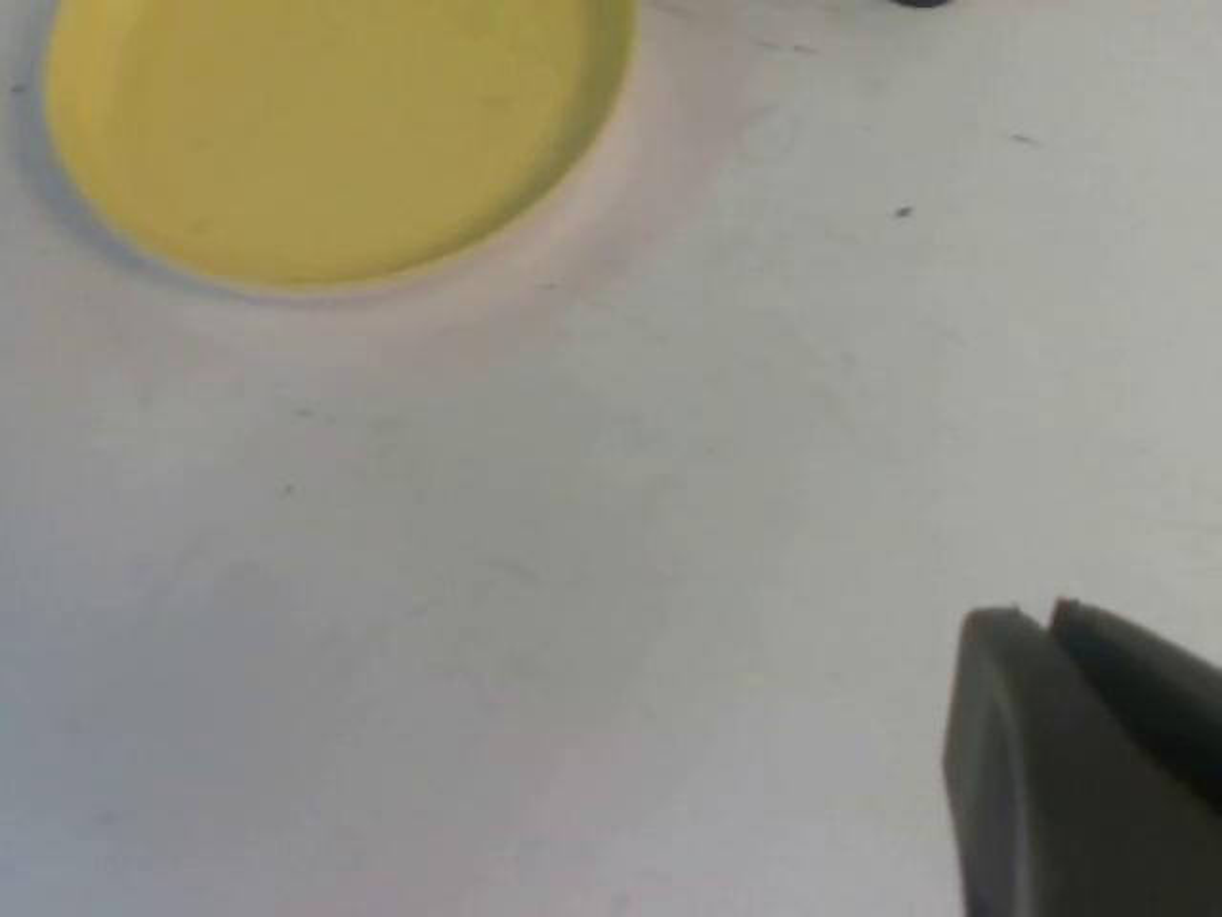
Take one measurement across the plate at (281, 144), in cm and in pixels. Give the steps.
True size: about 17.0 cm
Edge pixels: (56, 145), (590, 145)
Size in the image = 590 - 56 = 534 px
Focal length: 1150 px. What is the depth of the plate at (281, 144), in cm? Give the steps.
Depth = focal length * true size / size in the image = 1150 * 17.0 / 534 = 36.6 cm
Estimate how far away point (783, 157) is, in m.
0.373
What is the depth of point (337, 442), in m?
0.340
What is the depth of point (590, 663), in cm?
30.9
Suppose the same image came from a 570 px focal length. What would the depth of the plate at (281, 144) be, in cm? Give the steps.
Depth = focal length * true size / size in the image = 570 * 17.0 / 534 = 18.1 cm
